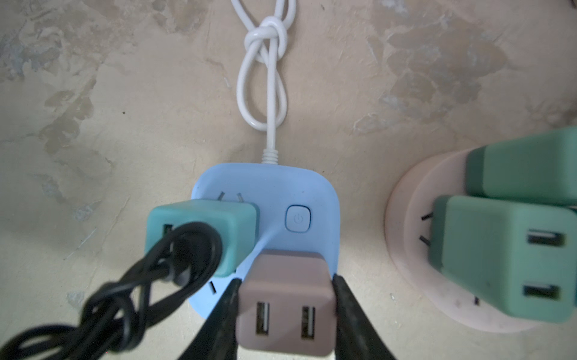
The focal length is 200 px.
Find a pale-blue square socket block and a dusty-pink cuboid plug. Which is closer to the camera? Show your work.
Pale-blue square socket block: pixel (281, 184), depth: about 12.6 cm
Dusty-pink cuboid plug: pixel (282, 311), depth: about 7.7 cm
Comparison: 7.7 < 12.6
Answer: dusty-pink cuboid plug
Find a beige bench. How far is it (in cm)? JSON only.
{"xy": [93, 124], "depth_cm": 17.5}
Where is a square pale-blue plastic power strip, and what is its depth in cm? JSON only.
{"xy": [312, 187], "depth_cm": 12.4}
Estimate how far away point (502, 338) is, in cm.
14.1
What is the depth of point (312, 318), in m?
0.077
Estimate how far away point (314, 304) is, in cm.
7.7
